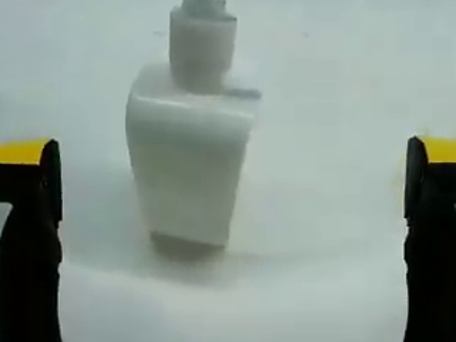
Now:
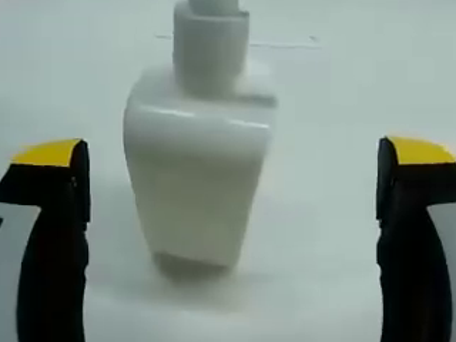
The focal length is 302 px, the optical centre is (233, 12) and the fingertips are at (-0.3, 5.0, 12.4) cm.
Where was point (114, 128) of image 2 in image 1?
[117, 118]
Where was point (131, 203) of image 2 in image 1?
[131, 185]
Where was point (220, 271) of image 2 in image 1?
[214, 251]
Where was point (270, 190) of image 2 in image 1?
[259, 176]
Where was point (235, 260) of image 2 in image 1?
[226, 240]
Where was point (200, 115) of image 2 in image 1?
[194, 106]
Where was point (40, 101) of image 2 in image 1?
[43, 95]
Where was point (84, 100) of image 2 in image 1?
[85, 95]
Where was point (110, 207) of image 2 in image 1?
[111, 190]
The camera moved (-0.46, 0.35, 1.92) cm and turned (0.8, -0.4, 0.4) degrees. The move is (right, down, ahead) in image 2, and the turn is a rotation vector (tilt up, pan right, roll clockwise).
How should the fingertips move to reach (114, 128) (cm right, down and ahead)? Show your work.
Same point in image 1: (117, 118)
Lens distortion: too large to triangulate
Depth ~ 25.6 cm
Right of the camera ~ -11.3 cm
Down from the camera ~ 11.0 cm
From the fingertips = (right, down, depth) - fingertips = (-11.3, 11.0, 25.6) - (-0.3, 5.0, 12.4) = (-11.0, 6.0, 13.2) cm
Would closing now pinch that exact spot? no
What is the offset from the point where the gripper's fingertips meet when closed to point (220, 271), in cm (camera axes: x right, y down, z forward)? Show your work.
Same point in image 1: (214, 251)
Lens distortion: too large to triangulate
Depth ~ 13.4 cm
Right of the camera ~ -0.8 cm
Down from the camera ~ 15.9 cm
From the fingertips = (right, down, depth) - fingertips = (-0.8, 15.9, 13.4) - (-0.3, 5.0, 12.4) = (-0.5, 10.9, 1.0) cm
Would closing now pinch that exact spot? no
